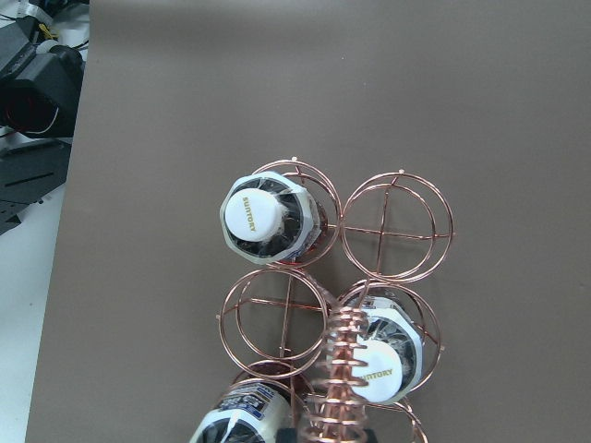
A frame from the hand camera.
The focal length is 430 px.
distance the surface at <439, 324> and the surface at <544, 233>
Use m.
~0.142 m.

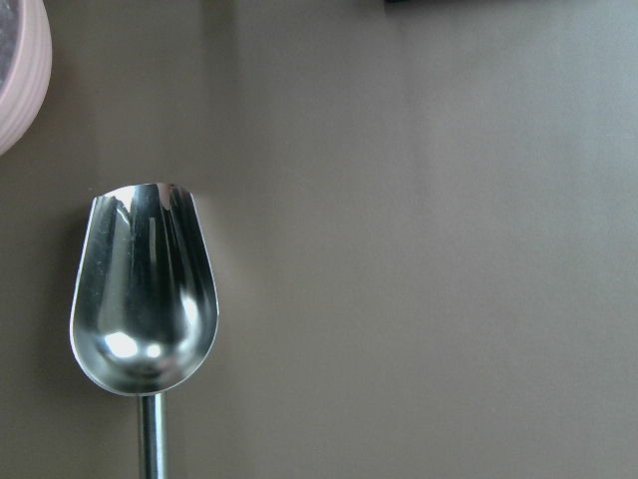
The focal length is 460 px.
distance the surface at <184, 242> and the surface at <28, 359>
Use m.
~0.150 m.

